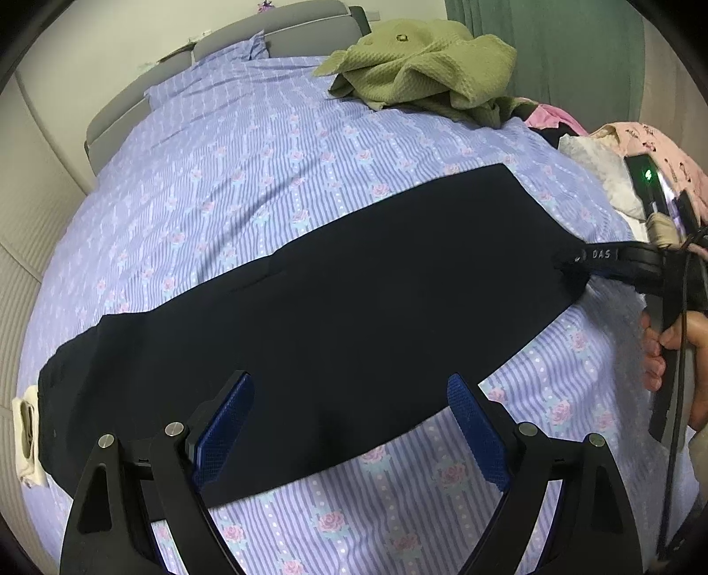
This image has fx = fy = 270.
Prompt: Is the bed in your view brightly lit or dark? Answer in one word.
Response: Bright

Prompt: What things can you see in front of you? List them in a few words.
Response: Bed, black cloth, green fabric, pillow, gripper, hand

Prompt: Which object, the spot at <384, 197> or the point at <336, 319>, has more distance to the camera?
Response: the spot at <384, 197>

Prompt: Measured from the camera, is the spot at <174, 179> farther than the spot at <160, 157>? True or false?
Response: false

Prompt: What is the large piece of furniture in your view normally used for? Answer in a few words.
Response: Sleeping or resting on

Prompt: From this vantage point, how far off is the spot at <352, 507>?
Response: around 15.8 cm

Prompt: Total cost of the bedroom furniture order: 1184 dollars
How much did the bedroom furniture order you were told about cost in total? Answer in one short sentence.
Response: The bedroom furniture order cost 1184 dollars.

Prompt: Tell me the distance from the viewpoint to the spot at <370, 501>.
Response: around 15.9 cm

